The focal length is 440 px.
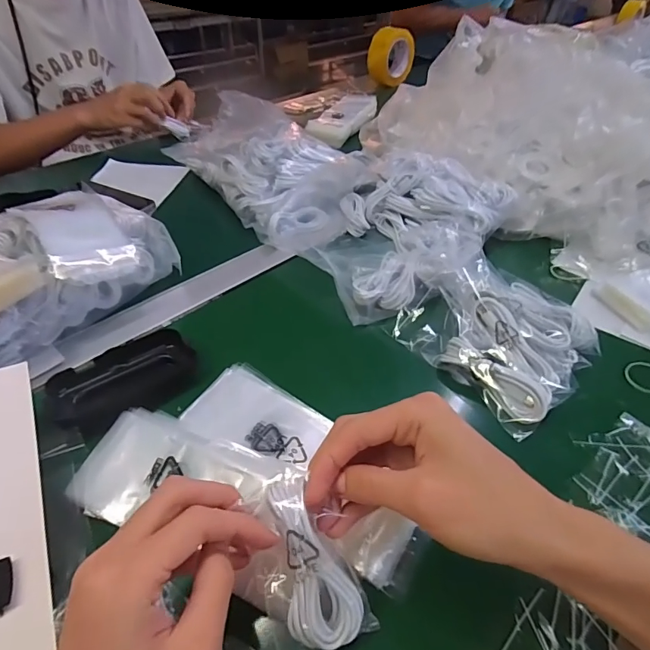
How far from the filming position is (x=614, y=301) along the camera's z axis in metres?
0.447

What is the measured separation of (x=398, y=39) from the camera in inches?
37.79

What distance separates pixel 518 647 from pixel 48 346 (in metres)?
0.418

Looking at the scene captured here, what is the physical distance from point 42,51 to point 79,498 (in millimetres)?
843

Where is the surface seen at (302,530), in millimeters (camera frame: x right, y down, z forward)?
(-12, 107, 229)

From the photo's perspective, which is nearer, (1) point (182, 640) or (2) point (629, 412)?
(1) point (182, 640)

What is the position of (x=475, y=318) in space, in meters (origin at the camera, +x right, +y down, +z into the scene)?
(0.134, -0.006, 0.392)

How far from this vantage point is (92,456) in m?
0.310

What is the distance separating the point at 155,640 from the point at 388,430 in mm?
140

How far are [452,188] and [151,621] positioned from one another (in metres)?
0.485

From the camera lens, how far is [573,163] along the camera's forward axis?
0.523 m

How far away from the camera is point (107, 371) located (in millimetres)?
371

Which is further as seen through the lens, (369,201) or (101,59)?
(101,59)

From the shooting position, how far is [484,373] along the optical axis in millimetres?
370

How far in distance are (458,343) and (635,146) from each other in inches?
12.96

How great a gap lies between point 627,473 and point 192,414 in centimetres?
32.1

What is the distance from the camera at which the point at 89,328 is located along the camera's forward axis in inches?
16.87

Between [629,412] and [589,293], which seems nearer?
[629,412]

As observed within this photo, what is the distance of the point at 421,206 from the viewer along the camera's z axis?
0.526 metres

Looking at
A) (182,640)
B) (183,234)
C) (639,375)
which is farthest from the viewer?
(183,234)

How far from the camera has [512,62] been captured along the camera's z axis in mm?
691

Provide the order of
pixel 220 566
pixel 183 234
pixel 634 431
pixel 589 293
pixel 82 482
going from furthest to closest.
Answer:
pixel 183 234 → pixel 589 293 → pixel 634 431 → pixel 82 482 → pixel 220 566

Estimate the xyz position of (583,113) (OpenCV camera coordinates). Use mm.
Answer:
(309, -253, 525)
